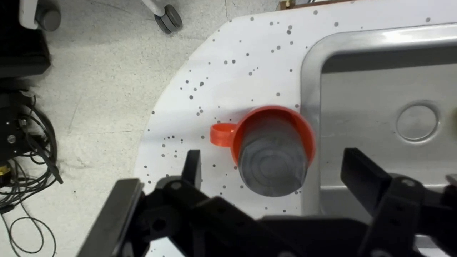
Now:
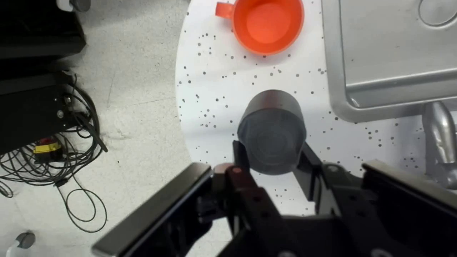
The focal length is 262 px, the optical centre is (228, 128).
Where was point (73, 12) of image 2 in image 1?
[39, 30]
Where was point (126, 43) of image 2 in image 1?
[96, 69]
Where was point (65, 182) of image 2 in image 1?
[11, 209]
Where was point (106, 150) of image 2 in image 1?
[60, 180]
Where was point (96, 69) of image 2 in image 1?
[59, 92]
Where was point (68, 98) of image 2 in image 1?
[23, 120]
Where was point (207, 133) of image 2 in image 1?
hidden
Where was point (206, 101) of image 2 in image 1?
hidden
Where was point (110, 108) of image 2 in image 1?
[71, 134]
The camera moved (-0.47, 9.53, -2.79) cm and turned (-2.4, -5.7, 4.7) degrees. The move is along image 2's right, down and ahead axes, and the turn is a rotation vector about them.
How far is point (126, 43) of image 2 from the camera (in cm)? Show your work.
Match in image 1: (96, 69)
Lens distortion: small
With the camera's turn undone = (96, 69) rotated by (2.4, 5.7, -4.7) degrees = (122, 70)
Disparity in y = 70 - 43 = 27 px
Pixels from centre = 70 - 128 = -58 px
Depth = (focal length * move down - pixels from centre * move ahead) / disparity = (262 * 9.53 - (-58) * (-2.79)) / 27 = (2496.86 - 161.82) / 27 = 2335.04 / 27 = 86.5 cm
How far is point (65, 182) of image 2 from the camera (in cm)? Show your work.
Match in image 1: (11, 209)
Lens distortion: small
With the camera's turn undone = (11, 209) rotated by (2.4, 5.7, -4.7) degrees = (60, 207)
Disparity in y = 207 - 182 = 25 px
Pixels from centre = 207 - 128 = 79 px
Depth = (focal length * move down - pixels from centre * move ahead) / disparity = (262 * 9.53 - 79 * (-2.79)) / 25 = (2496.86 - (-220.41)) / 25 = 2717.27 / 25 = 108.7 cm
